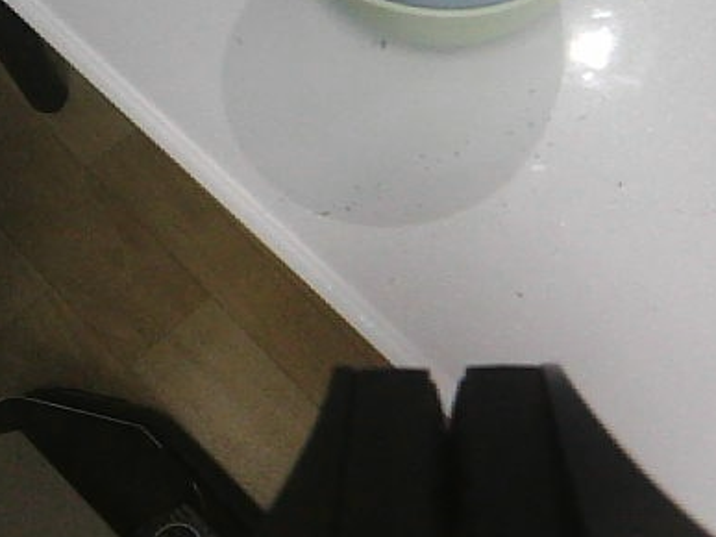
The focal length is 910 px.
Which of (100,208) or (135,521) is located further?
(100,208)

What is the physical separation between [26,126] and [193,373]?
0.407m

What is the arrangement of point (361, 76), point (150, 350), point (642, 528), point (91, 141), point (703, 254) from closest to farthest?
1. point (642, 528)
2. point (703, 254)
3. point (361, 76)
4. point (150, 350)
5. point (91, 141)

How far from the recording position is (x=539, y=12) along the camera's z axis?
12.92 inches

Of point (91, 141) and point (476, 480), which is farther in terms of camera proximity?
point (91, 141)

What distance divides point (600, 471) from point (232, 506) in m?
0.979

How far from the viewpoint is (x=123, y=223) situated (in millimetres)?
1182

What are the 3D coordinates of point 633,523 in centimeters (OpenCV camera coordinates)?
(2.4, 2.2, 8.0)

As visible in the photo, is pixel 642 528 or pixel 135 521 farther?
pixel 135 521

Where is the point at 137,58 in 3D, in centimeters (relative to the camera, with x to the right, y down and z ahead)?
(-9.0, -8.6, 37.6)

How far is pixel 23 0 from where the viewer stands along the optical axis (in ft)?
1.275

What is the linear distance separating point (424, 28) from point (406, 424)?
25.0 cm

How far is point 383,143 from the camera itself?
35.9 centimetres

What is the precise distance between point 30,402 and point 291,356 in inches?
11.29

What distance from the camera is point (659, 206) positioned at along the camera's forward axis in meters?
0.346

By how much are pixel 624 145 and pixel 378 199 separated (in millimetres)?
101

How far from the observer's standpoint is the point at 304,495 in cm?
8.7

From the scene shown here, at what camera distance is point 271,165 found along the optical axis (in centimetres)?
35.8

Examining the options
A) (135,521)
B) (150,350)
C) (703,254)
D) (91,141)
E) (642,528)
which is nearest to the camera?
(642,528)

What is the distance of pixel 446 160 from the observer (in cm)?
35.6

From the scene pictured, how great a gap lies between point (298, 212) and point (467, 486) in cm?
26.7

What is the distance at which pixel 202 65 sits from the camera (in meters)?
0.374

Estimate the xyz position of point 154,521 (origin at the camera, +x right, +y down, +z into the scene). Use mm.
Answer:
(-203, 252, 969)
